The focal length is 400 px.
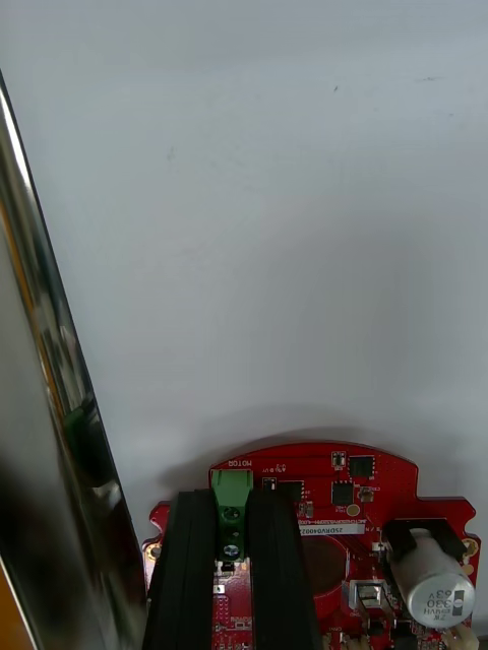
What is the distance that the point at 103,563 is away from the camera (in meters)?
0.109

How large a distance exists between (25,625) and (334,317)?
0.102 m

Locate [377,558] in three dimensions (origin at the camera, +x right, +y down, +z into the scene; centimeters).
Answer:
(4.2, 7.1, 11.5)

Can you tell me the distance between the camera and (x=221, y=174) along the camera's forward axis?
0.092 meters

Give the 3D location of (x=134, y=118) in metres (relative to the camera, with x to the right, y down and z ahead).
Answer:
(-0.022, -0.044, 0.088)

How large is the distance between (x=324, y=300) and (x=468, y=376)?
48 millimetres

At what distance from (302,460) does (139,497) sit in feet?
0.153

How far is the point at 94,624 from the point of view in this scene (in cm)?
10.5

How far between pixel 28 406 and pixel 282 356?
62 mm

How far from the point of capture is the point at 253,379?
0.346 ft

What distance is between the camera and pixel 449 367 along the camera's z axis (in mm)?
109

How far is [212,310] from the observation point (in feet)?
0.328

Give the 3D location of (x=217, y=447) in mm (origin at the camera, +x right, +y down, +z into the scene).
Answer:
(-5, 36, 110)

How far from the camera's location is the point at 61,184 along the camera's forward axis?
0.090m

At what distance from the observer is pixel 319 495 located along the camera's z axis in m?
0.111

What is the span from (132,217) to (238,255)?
0.026 m

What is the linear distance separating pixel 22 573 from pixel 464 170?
0.458 feet

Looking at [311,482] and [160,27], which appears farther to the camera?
[311,482]

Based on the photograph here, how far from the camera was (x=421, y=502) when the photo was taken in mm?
114

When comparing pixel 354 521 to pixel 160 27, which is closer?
pixel 160 27

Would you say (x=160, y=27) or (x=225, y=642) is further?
(x=225, y=642)
